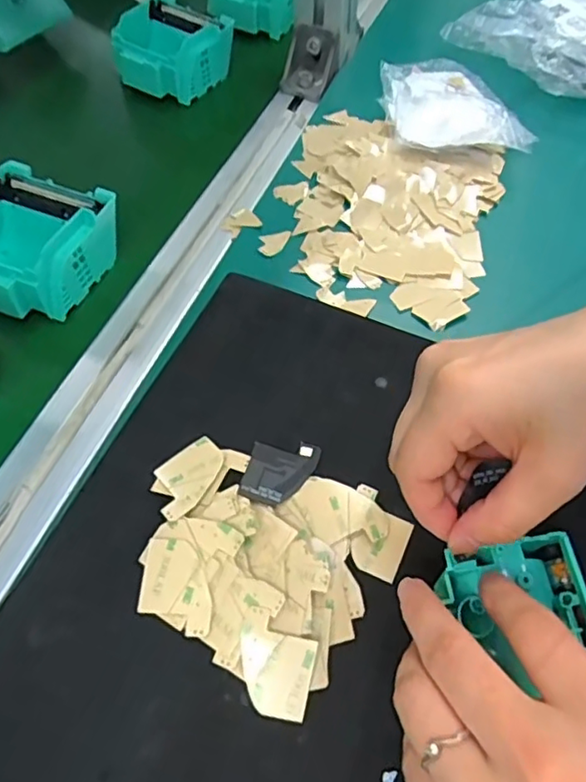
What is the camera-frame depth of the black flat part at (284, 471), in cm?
28.3
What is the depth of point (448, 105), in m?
0.470
